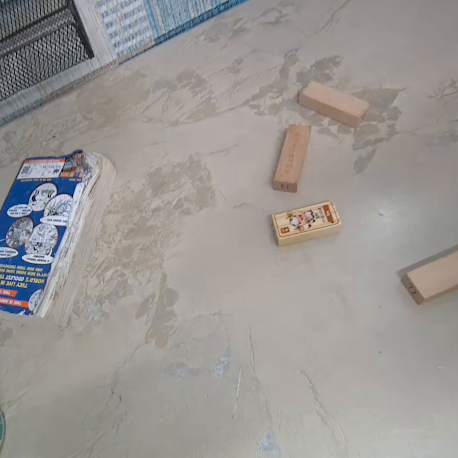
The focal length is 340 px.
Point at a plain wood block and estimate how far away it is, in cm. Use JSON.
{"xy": [325, 100], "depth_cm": 38.6}
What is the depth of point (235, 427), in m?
0.288
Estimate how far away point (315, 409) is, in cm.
27.9
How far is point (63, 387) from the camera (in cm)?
34.0
